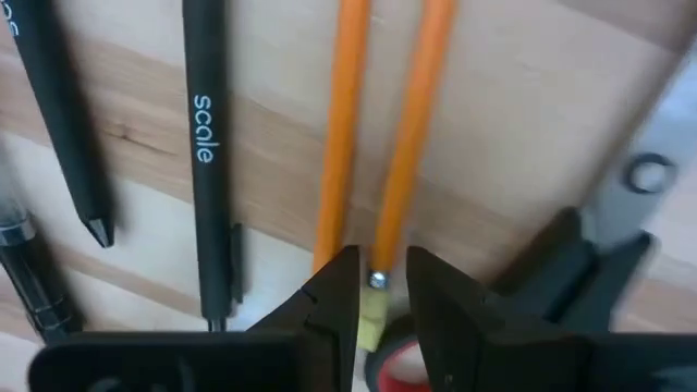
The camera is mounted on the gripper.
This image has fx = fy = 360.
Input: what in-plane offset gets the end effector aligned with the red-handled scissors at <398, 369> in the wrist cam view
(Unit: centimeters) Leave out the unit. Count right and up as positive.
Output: 0.8, -5.0
